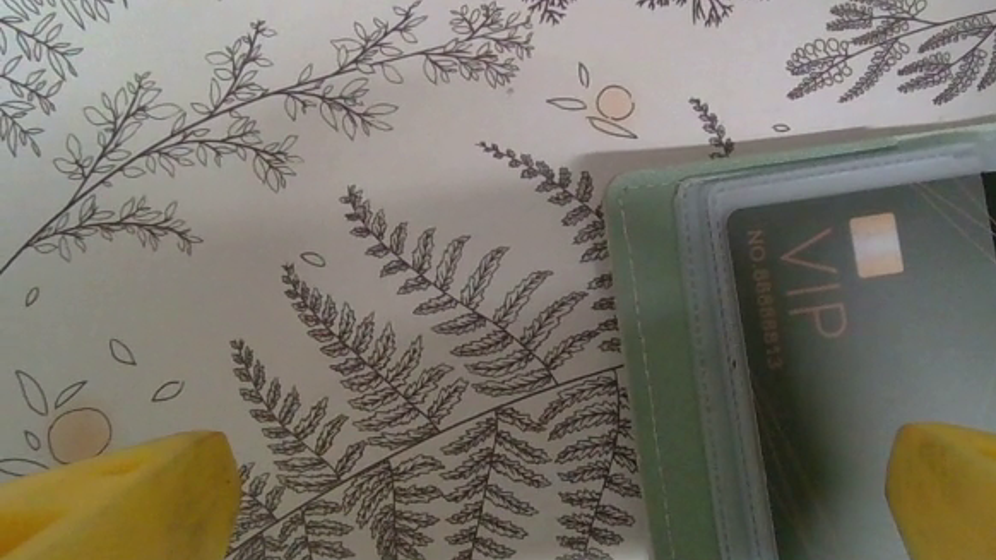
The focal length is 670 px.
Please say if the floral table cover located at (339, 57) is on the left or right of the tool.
From the hand's current position, the floral table cover located at (339, 57) is to the left.
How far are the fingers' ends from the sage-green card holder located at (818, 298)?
The gap from the gripper tips to the sage-green card holder located at (818, 298) is around 56 mm.
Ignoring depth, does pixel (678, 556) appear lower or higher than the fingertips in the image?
In the image, pixel (678, 556) appears lower than the fingertips.
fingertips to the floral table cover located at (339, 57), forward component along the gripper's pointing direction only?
The remaining forward travel before the fingers are even with the floral table cover located at (339, 57) is 67 mm.
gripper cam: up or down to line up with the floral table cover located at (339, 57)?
In the gripper's camera frame, the direction toward the floral table cover located at (339, 57) is up.
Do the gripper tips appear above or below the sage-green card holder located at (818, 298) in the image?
The gripper tips appear below the sage-green card holder located at (818, 298) in the image.
